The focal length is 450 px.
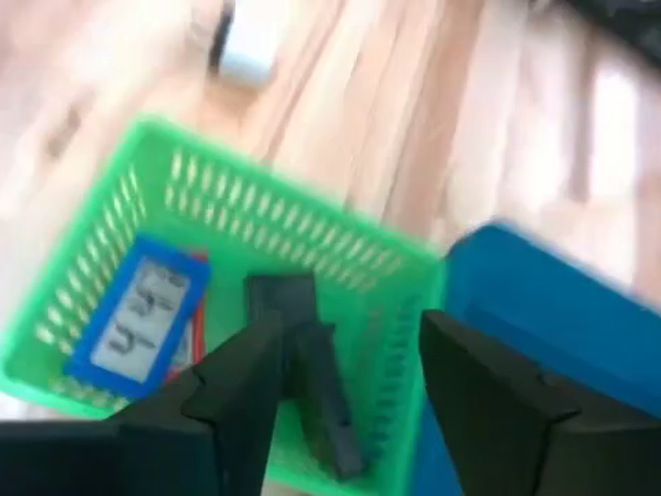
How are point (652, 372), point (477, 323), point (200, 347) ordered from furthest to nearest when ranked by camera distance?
point (652, 372), point (477, 323), point (200, 347)

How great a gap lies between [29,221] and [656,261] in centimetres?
44.9

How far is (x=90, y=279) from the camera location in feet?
0.57

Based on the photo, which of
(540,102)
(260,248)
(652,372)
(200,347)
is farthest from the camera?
(540,102)

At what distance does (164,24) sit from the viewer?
0.27 meters

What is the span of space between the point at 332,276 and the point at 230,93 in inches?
5.03

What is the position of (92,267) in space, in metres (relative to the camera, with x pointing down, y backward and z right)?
(0.008, -0.175, -0.095)

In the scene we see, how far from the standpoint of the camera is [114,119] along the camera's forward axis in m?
0.23

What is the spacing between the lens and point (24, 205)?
0.669 ft

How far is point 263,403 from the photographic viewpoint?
0.08 metres

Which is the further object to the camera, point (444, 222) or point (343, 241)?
point (444, 222)

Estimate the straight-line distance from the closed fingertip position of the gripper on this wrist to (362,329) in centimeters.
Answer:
13.7

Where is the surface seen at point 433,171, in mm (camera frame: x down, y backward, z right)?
(-53, -313, 71)

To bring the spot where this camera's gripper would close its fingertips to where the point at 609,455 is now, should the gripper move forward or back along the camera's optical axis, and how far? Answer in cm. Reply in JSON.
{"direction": "back", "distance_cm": 6.1}

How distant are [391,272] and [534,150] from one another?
207 mm

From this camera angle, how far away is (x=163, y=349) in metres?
0.18

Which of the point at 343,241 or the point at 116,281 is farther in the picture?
the point at 343,241

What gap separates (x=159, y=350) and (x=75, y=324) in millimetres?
33

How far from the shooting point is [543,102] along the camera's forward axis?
388 mm

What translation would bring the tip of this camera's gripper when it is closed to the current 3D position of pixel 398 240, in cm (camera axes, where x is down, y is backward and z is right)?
(-2.4, -10.0, 2.5)

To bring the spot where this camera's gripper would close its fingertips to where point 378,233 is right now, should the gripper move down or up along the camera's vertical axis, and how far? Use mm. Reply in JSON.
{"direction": "up", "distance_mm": 27}

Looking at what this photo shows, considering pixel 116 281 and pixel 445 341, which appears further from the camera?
pixel 116 281

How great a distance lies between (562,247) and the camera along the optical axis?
33.9 centimetres

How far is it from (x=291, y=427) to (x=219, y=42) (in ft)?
0.69

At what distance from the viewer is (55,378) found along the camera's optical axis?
0.497 ft

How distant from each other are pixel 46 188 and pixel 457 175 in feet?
0.84

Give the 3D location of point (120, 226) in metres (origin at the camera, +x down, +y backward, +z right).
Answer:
(-0.009, -0.189, -0.091)
